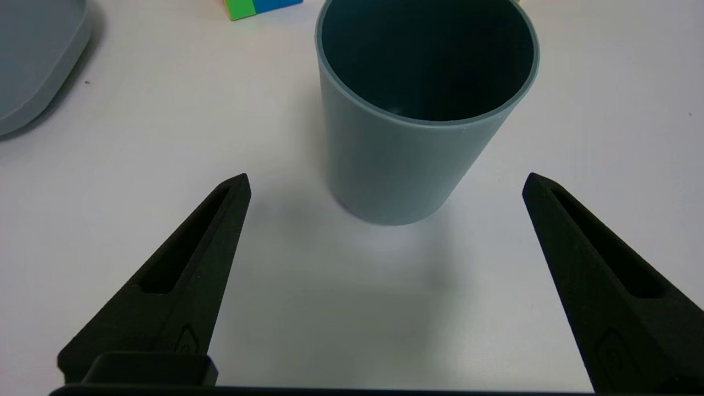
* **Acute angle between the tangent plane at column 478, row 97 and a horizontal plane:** 89 degrees
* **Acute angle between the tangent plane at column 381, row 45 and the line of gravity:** 3 degrees
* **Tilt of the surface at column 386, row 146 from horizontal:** 88 degrees
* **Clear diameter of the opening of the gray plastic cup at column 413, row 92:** 0.063 metres
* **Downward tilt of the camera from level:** 66 degrees
